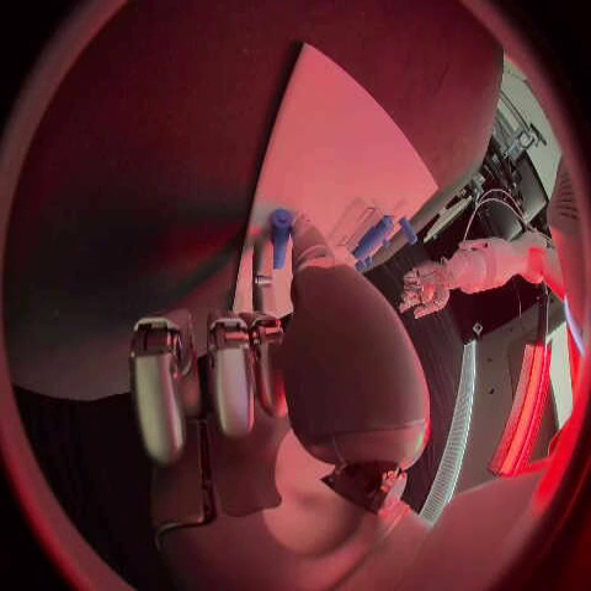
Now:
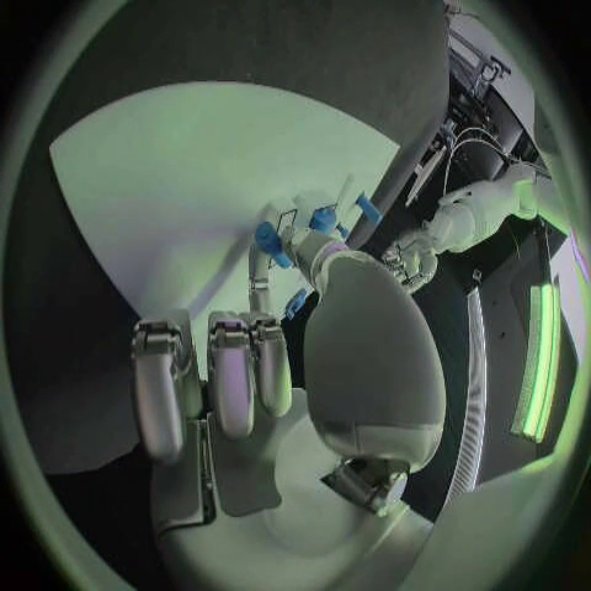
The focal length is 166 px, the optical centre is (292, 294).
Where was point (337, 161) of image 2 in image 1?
[401, 185]
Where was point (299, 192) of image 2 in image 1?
[374, 197]
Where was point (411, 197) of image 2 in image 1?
[430, 235]
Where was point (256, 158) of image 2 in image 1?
[369, 162]
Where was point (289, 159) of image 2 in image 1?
[381, 172]
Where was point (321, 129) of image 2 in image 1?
[403, 160]
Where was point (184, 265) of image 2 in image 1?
[297, 211]
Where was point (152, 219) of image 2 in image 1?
[308, 161]
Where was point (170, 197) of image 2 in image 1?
[324, 155]
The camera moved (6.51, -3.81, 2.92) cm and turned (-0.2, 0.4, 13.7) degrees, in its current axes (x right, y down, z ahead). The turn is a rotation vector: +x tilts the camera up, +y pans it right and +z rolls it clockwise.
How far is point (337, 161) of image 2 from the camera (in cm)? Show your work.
Same point in image 1: (401, 185)
Lens distortion: too large to triangulate
Estimated depth ≈ 14.8 cm
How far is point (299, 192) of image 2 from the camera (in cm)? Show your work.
Same point in image 1: (374, 197)
Lens distortion: too large to triangulate
Estimated depth ≈ 14.1 cm
